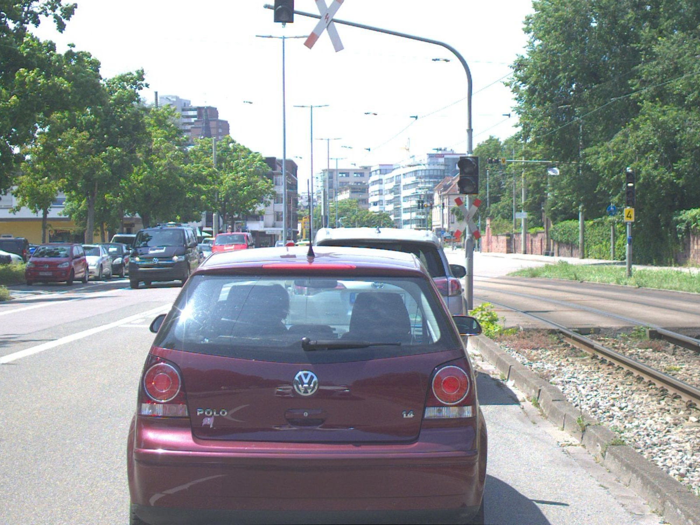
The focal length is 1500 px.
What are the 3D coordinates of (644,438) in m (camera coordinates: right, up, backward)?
(2.28, -1.35, -11.58)

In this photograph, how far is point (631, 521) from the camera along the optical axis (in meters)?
8.32

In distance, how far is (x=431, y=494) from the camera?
246 inches

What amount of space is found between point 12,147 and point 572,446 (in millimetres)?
40530

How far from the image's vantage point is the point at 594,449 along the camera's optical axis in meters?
11.2

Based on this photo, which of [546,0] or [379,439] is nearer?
[379,439]

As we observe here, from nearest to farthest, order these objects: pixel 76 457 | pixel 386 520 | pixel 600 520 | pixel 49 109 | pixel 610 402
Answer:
pixel 386 520 < pixel 600 520 < pixel 76 457 < pixel 610 402 < pixel 49 109

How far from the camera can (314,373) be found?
627cm

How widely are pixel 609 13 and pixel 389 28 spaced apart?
149 feet

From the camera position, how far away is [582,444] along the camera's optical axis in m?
11.5

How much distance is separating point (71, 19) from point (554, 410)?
131 ft

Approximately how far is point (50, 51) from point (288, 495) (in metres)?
43.3

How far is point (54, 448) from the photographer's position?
1079 centimetres

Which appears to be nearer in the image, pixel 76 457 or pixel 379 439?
pixel 379 439

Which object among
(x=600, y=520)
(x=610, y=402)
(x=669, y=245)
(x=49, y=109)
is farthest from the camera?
(x=669, y=245)

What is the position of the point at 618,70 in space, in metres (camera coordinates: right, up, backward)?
(13.92, 9.92, -77.64)

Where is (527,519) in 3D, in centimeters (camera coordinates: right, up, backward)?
(98, -141, -830)

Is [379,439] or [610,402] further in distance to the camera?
[610,402]

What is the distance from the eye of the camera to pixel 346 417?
6.24m

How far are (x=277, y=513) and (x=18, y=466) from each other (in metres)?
4.35

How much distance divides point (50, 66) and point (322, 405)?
46021mm

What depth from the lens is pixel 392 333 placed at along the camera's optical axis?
6687 mm

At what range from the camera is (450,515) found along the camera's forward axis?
6.25 meters
